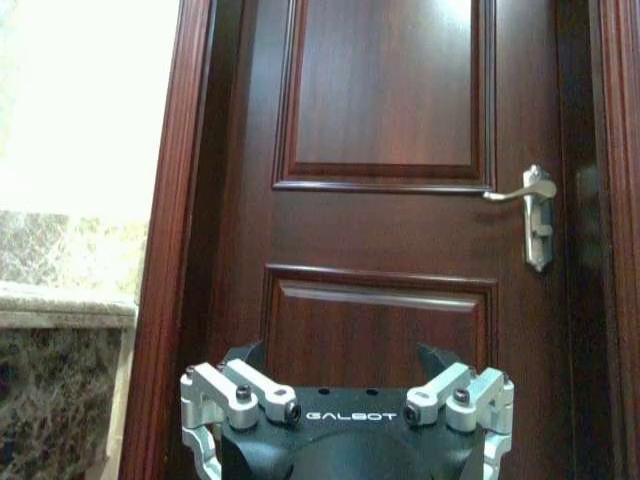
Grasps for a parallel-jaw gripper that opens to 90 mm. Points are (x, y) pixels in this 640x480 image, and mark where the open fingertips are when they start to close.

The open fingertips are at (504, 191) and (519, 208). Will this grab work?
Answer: Yes

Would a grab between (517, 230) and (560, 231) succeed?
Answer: No

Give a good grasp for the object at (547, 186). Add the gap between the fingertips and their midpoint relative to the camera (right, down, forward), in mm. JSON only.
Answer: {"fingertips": [[518, 210], [520, 184]], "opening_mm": 38, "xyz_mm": [356, -64, 595]}

